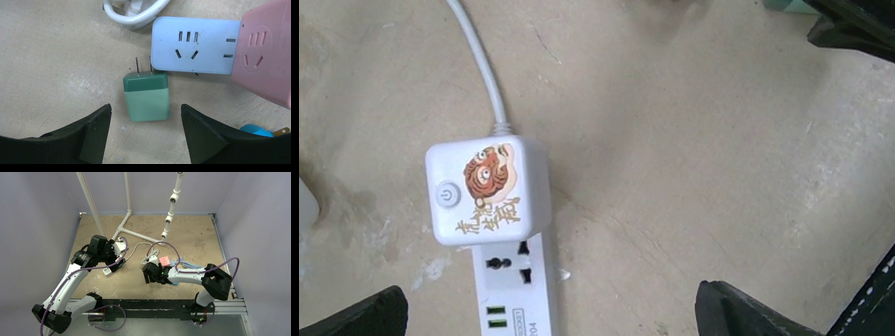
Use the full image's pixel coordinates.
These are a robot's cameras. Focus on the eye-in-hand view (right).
Looking down the gripper's axis, how far ahead of the tips is the white power strip near (514, 313), in cm? Leave out the unit.
Answer: 8.4
Looking down the gripper's axis, how far ahead of the tips is the white cube adapter near (487, 190), in cm? Leave out the unit.
Answer: 9.7
Side offset from my fingertips to the white cube adapter near (487, 190), in cm? Leave out the unit. Positive means right.
Answer: -4.3
To center the gripper on the white power strip near (514, 313), go left or right?
Answer: left
